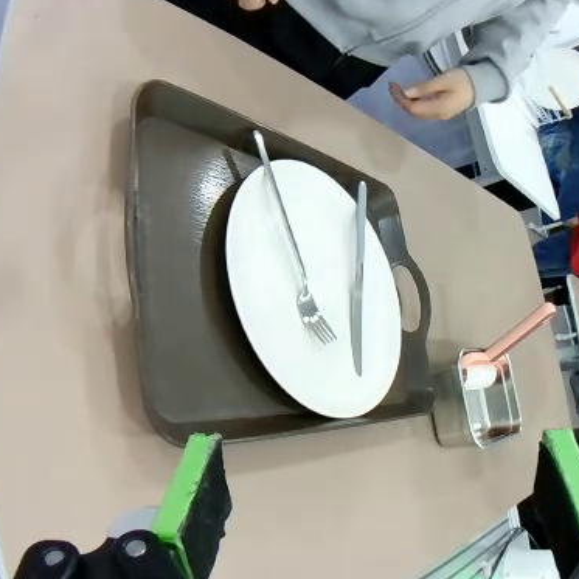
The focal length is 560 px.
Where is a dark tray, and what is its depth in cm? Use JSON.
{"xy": [205, 381], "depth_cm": 41.0}
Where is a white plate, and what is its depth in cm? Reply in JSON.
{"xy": [311, 370], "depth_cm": 50.1}
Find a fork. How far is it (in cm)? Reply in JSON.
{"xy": [311, 318], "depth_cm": 51.6}
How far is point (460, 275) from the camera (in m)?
0.887
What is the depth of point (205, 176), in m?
0.469
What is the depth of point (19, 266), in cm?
30.7
